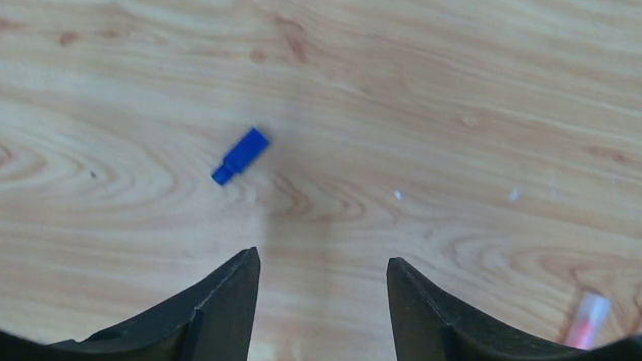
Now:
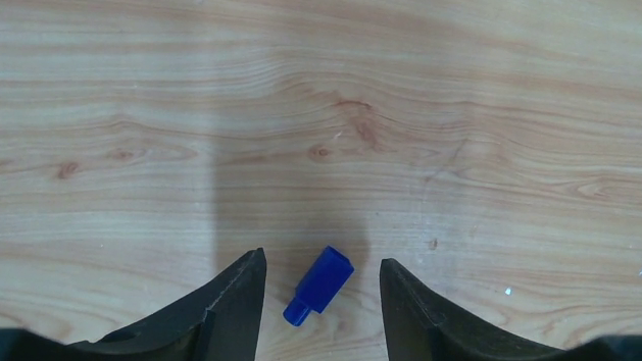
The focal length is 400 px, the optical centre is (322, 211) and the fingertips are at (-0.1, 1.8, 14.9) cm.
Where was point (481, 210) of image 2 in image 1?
[380, 122]
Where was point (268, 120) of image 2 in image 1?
[224, 26]
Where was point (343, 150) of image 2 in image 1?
[277, 57]
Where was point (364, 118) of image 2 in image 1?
[296, 35]
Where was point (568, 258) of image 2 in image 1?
[449, 175]
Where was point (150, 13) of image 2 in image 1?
out of view
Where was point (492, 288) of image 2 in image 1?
[384, 188]
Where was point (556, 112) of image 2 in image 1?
[447, 55]
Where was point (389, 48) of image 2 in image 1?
out of view
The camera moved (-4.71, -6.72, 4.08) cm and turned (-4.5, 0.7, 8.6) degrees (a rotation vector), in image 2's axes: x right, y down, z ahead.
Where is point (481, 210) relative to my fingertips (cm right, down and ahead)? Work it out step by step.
Same point in image 1: (380, 122)
Lens distortion: small
Without the rotation = (380, 122) rotated by (4.5, -0.7, -8.6) degrees = (360, 81)
Parallax in y = 81 − 210 = -129 px
Pixels from centre = 81 − 211 = -130 px
Depth = (focal length × move down − pixels from centre × move ahead) / parallax = (400 × (-6.72) − (-130) × 4.08) / (-129) = (-2688 − (-530.4)) / (-129) = -2157.6 / (-129) = 16.7 cm
Right of the camera = (x − centre x) × depth / focal length = (481 − 322) × 16.7 / 400 = 6.6 cm
Down from the camera = (y − centre y) × depth / focal length = (210 − 211) × 16.7 / 400 = 0.0 cm
Offset = (right, down, depth) − fingertips = (6.6, 0.0, 16.7) − (-0.1, 1.8, 14.9) = (6.7, -1.8, 1.8) cm
Would closing now pinch that exact spot? no
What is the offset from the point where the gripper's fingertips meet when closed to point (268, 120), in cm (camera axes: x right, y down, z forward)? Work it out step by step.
Same point in image 1: (224, 26)
Lens distortion: small
Without the rotation = (224, 26) rotated by (4.5, -0.7, -8.6) degrees = (185, 4)
Parallax in y = 4 − 120 = -116 px
Pixels from centre = 4 − 211 = -207 px
Depth = (focal length × move down − pixels from centre × move ahead) / parallax = (400 × (-6.72) − (-207) × 4.08) / (-116) = (-2688 − (-844.56)) / (-116) = -1843.44 / (-116) = 15.9 cm
Right of the camera = (x − centre x) × depth / focal length = (268 − 322) × 15.9 / 400 = -2.1 cm
Down from the camera = (y − centre y) × depth / focal length = (120 − 211) × 15.9 / 400 = -3.6 cm
Offset = (right, down, depth) − fingertips = (-2.1, -3.6, 15.9) − (-0.1, 1.8, 14.9) = (-2.0, -5.4, 1.0) cm
Would closing now pinch that exact spot? no
